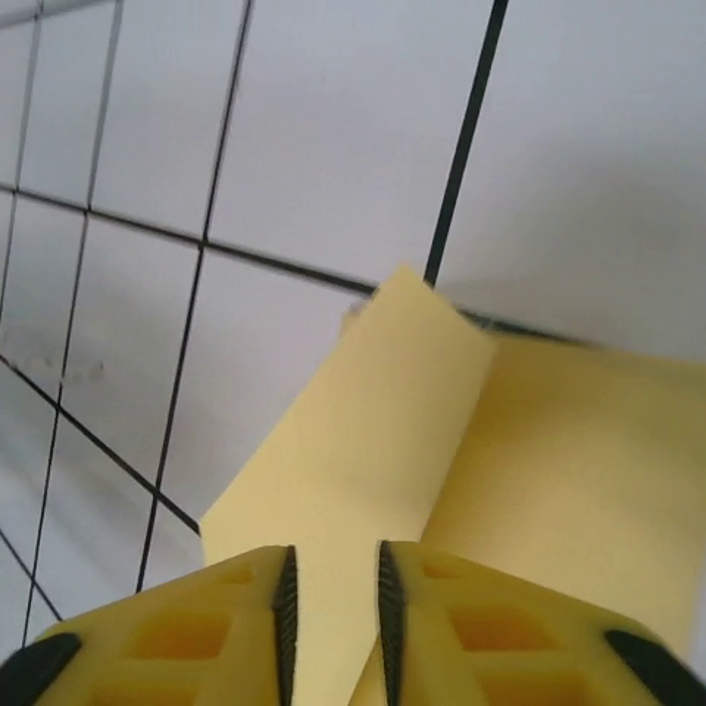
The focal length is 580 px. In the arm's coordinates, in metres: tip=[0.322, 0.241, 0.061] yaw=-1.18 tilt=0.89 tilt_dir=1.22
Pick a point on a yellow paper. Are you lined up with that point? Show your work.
Yellow paper: at (358, 478)
Spot straight below the gripper: (499, 521)
Offset right in the image ≈ -0.021 m
Offset up in the image ≈ 0.011 m
Image right, in the arm's axes = (cos(yaw), sin(yaw)) = (cos(-1.18), sin(-1.18)) = (0.381, -0.925)
Image up, in the arm's axes = (-sin(yaw), cos(yaw)) = (0.925, 0.381)
Move = offset right × image right + offset up × image up = -0.021 × (0.381, -0.925) + 0.011 × (0.925, 0.381) = (0.002, 0.024) m
Target = tip + move = (0.322, 0.241) + (0.002, 0.024) = (0.324, 0.265) m
Length of the move = √(0.002² + 0.024²) = 0.024 m
Lined up (within 0.02 m)? 0.024 ≥ 0.02, so no
